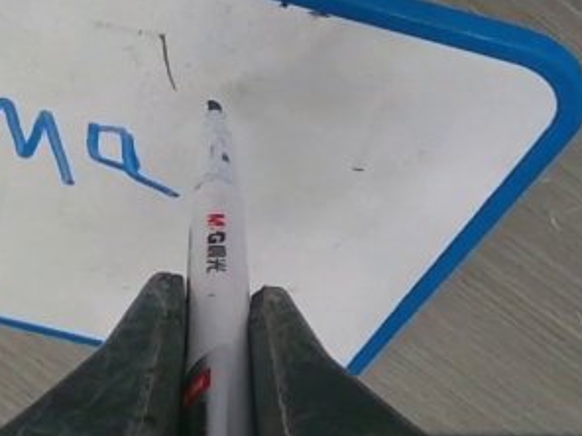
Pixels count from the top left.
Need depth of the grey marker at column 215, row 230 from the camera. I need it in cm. 14.5 cm
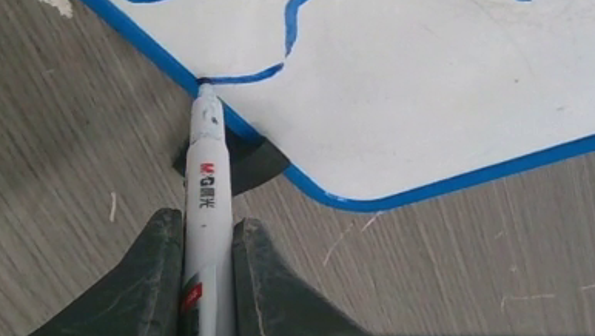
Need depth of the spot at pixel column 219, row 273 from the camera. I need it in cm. 12.0 cm
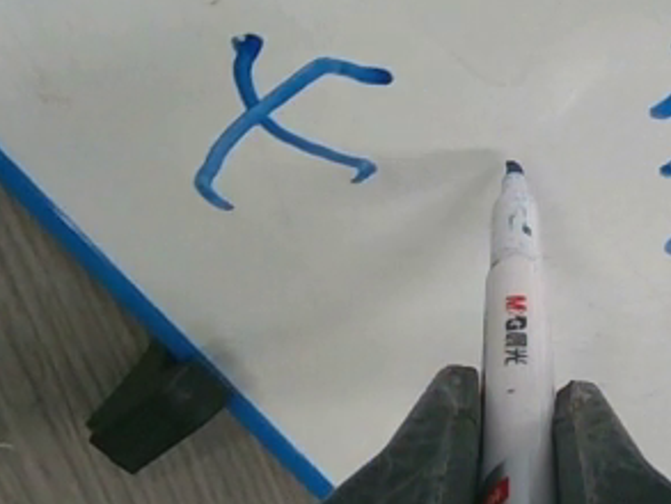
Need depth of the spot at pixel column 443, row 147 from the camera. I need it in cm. 19.0 cm
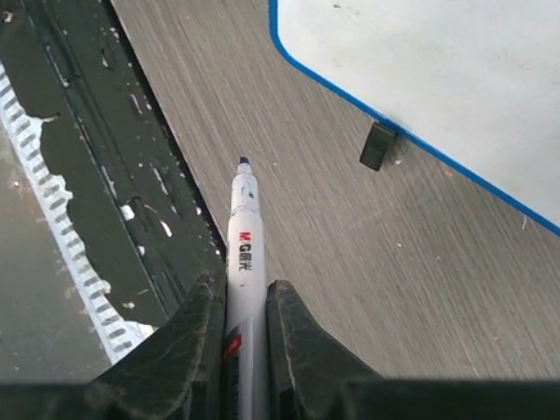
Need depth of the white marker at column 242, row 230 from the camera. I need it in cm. 14.6 cm
